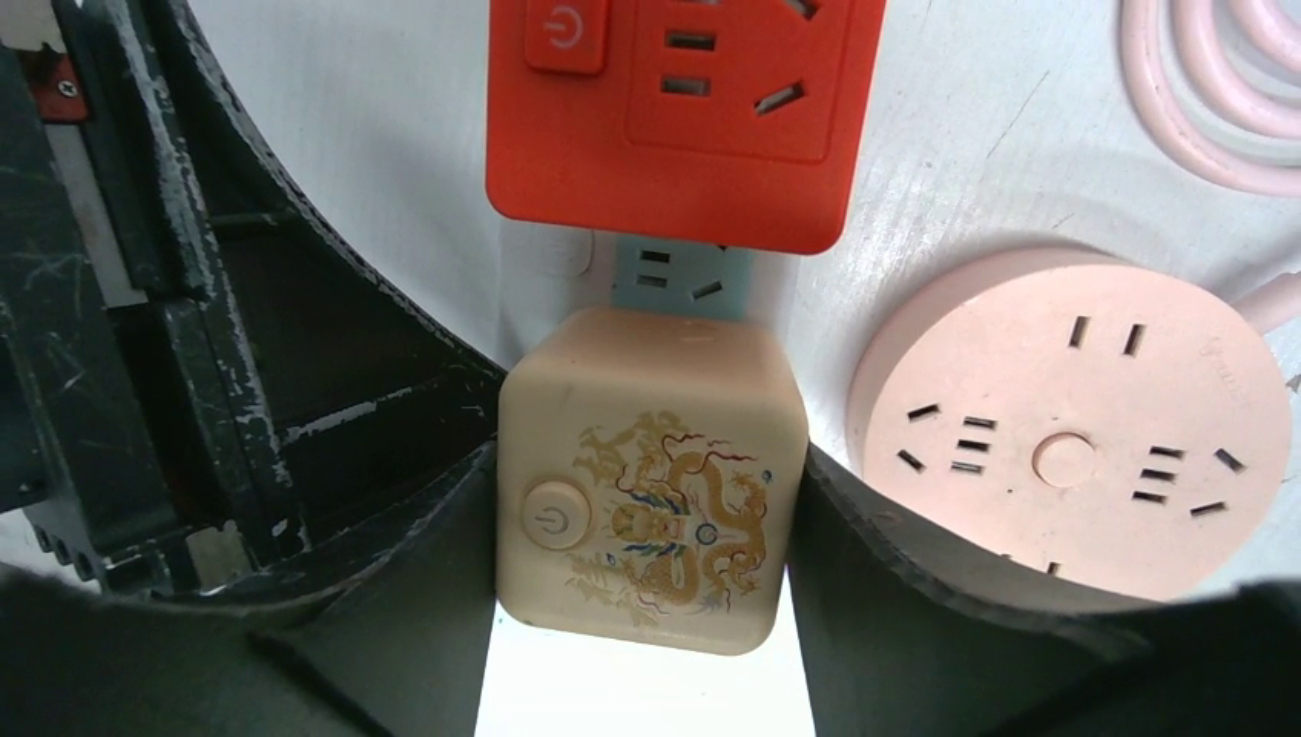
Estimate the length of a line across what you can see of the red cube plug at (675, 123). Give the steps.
True size ≈ 6.5 cm
Edge pixels: (486, 120), (860, 127)
Size in pixels = √((860 - 486)² + (127 - 120)²) = 374 px
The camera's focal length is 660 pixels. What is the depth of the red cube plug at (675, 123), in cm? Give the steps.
Depth = focal length · true size / size in pixels = 660 · 6.5 / 374 = 11.5 cm
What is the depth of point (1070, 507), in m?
0.171
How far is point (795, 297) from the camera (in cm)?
19.4
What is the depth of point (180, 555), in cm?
9.7
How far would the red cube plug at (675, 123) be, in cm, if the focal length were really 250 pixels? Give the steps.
Depth = focal length · true size / size in pixels = 250 · 6.5 / 374 = 4.3 cm
